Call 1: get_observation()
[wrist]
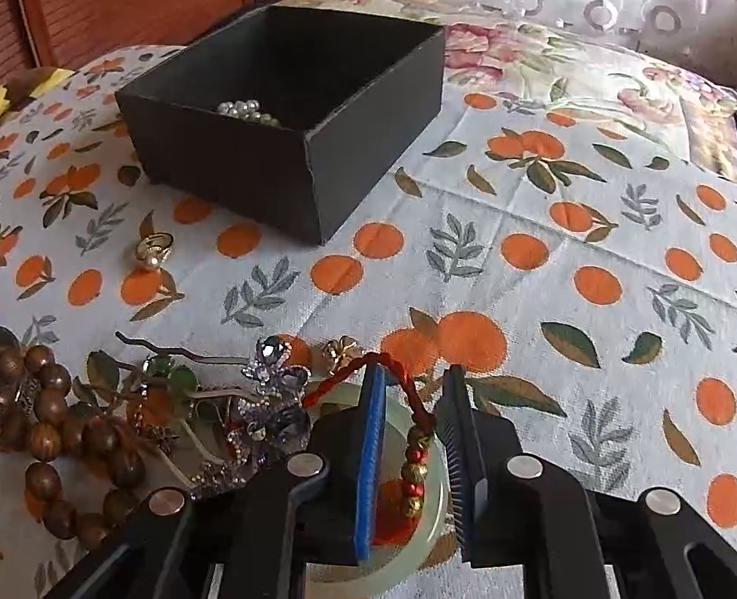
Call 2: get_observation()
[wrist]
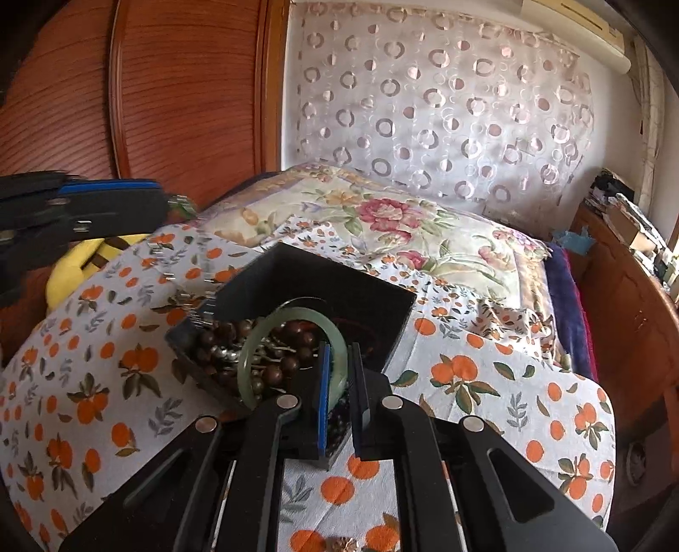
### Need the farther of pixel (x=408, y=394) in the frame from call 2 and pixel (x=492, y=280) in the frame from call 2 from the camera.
pixel (x=492, y=280) in the frame from call 2

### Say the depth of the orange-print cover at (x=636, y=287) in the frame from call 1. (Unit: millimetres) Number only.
169

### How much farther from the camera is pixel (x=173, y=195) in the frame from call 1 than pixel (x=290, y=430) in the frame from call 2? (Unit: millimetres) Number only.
147

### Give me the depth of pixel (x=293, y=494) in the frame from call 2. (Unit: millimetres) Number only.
123

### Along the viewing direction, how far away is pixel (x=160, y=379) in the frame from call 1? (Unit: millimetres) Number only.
153

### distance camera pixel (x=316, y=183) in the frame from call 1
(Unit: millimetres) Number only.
161

